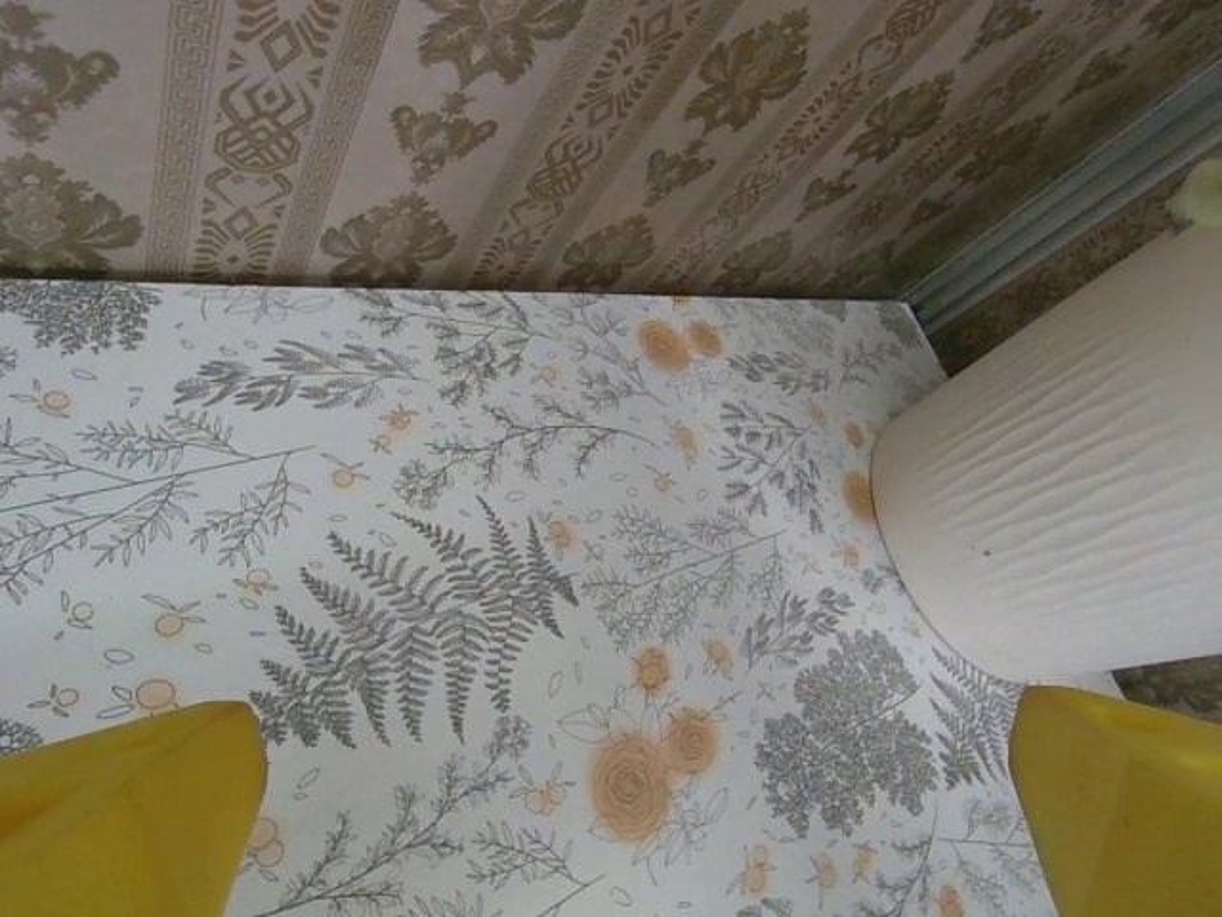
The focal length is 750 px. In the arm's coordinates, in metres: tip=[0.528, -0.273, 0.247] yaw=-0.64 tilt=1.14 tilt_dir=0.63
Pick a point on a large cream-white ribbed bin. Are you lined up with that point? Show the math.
Large cream-white ribbed bin: pixel (1051, 486)
Spot straight below the gripper: (283, 876)
Gap right in the picture ≈ 0.342 m
Gap up in the picture ≈ 0.196 m
Picture right, in the arm's axes = (cos(yaw), sin(yaw)) = (cos(-0.64), sin(-0.64)) = (0.802, -0.597)
Picture up, in the arm's axes = (-sin(yaw), cos(yaw)) = (0.597, 0.802)
Move = gap right × picture right + gap up × picture up = 0.342 × (0.802, -0.597) + 0.196 × (0.597, 0.802) = (0.391, -0.047) m
Target = tip + move = (0.528, -0.273) + (0.391, -0.047) = (0.919, -0.320) m
Length of the move = √(0.391² + (-0.047)²) = 0.394 m
Lined up (within 0.02 m)? 0.394 ≥ 0.02, so no
